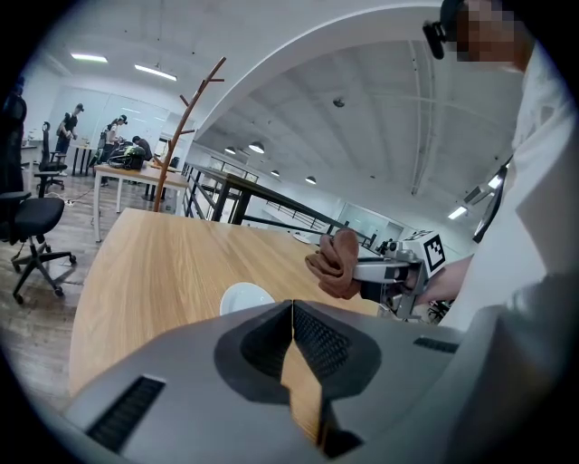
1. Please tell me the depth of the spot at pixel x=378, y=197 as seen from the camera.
Around 464.6cm
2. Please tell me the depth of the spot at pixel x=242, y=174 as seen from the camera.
Around 576.3cm
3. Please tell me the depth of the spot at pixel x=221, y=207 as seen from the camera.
Around 77.8cm
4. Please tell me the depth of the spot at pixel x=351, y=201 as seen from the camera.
Around 520.5cm
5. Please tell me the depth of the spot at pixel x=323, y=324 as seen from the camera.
Around 6.7cm
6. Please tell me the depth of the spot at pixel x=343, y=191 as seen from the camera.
Around 530.2cm
